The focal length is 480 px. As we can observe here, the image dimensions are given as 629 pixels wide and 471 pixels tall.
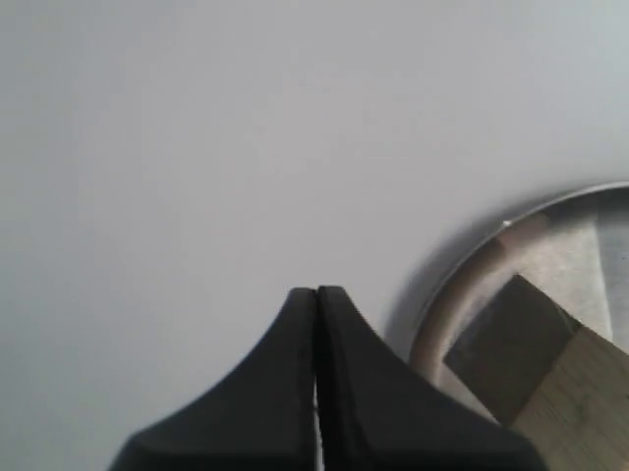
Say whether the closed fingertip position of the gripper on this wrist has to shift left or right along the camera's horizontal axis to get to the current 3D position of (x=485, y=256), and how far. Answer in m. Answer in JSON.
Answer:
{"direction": "right", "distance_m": 0.094}

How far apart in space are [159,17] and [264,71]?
0.066 metres

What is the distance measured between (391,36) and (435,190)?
89 millimetres

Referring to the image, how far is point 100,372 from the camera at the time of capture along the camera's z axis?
0.300m

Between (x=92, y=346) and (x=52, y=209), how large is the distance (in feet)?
0.285

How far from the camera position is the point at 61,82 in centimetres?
28.0

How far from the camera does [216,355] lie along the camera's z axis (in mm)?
294

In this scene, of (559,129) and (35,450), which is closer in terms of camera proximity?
(559,129)

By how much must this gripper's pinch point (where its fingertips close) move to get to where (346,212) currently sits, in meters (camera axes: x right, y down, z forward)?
(0.018, -0.033, 0.160)

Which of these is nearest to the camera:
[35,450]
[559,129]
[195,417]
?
[195,417]

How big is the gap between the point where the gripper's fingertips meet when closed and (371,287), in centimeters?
16.9

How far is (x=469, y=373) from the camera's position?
0.930 feet

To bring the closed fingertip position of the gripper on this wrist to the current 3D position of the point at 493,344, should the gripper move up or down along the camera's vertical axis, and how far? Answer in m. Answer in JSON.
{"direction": "down", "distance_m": 0.044}

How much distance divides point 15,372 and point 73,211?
110mm

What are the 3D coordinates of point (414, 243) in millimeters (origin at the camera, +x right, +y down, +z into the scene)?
(59, 18, 280)

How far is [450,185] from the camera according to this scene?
276 mm

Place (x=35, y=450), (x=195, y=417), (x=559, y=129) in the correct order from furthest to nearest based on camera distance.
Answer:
(x=35, y=450), (x=559, y=129), (x=195, y=417)

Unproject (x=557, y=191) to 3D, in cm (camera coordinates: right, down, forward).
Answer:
(13.7, -1.2, 27.3)

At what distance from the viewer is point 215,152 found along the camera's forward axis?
0.916ft

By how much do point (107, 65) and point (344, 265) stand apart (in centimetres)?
17.8

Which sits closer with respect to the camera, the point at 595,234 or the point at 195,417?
the point at 195,417

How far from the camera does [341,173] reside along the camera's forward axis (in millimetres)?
277

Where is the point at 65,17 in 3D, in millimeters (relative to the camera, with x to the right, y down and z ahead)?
(-139, -111, 275)

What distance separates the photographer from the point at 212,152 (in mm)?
279

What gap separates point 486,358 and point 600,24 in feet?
0.637

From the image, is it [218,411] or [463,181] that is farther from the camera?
[463,181]

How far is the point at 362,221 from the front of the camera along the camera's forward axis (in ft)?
0.919
